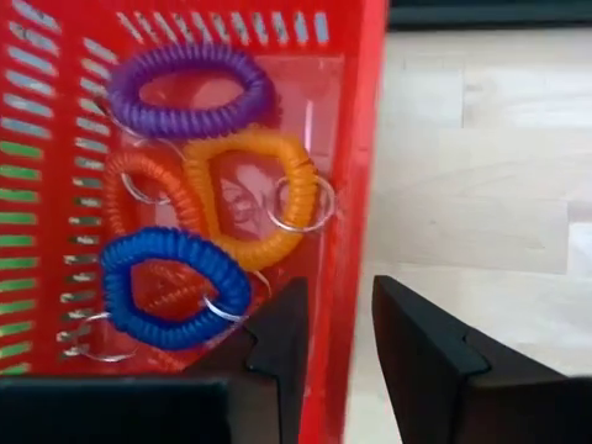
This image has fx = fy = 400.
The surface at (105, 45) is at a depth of 15.2 cm.
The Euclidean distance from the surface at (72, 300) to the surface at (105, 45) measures 9.7 cm.
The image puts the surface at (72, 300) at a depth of 14.6 cm.
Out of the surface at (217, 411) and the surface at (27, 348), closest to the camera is the surface at (217, 411).
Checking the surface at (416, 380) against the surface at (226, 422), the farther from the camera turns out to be the surface at (416, 380).
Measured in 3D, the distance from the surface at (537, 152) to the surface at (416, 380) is 23.4 cm.
